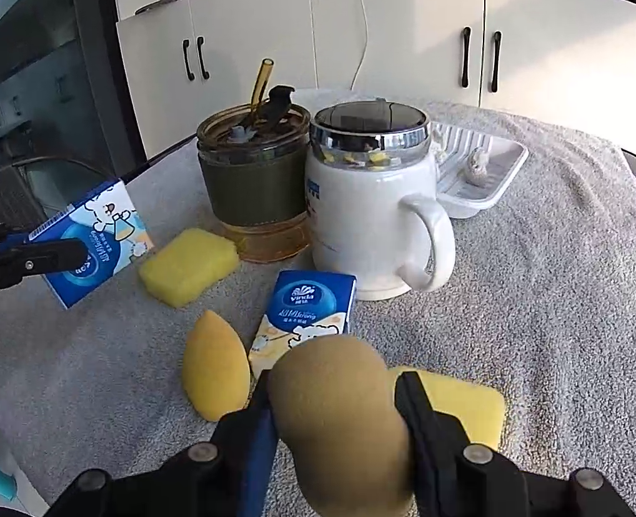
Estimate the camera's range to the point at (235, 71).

0.937 m

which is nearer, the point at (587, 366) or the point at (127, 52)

the point at (587, 366)

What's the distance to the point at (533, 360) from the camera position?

0.209 m

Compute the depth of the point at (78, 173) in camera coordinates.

1.497 m

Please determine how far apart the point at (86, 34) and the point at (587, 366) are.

1.505 m

